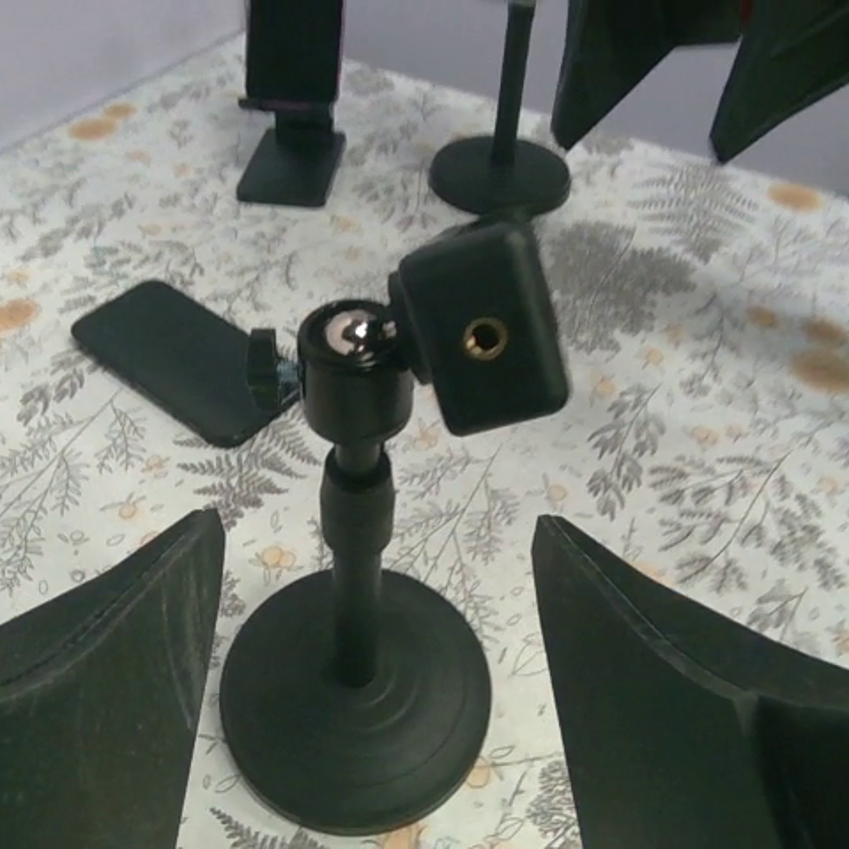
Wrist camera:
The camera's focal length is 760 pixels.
Operator: I need the distance from the fingertips to the phone seen at column 167, row 345.
Robot: 34.4 cm
